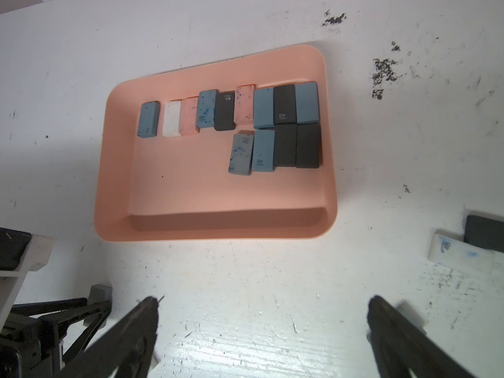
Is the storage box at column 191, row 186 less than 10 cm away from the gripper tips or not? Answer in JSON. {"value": false}
